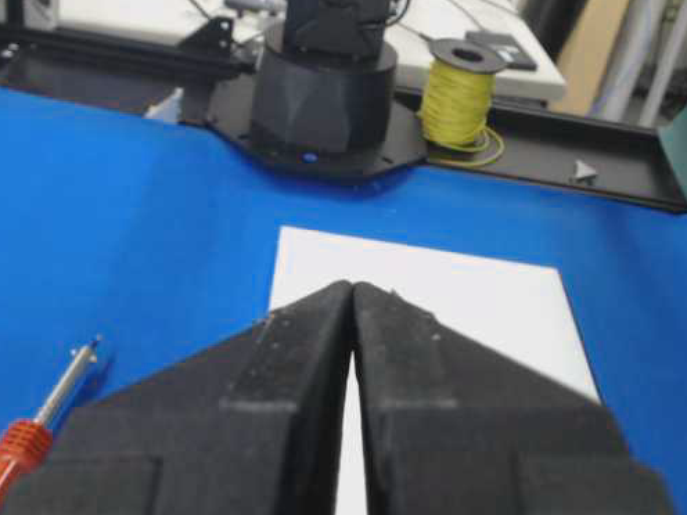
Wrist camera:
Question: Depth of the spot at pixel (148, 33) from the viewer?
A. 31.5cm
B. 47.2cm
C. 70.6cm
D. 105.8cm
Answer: D.

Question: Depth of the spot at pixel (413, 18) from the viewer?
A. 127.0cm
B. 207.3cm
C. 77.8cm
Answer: A.

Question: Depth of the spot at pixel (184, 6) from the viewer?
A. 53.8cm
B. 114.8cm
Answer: B.

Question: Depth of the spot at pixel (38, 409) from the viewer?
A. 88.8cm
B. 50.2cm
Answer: B.

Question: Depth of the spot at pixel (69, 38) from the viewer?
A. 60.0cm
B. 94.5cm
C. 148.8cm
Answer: B.

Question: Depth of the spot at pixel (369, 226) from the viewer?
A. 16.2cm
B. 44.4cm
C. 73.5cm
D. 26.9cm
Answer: C.

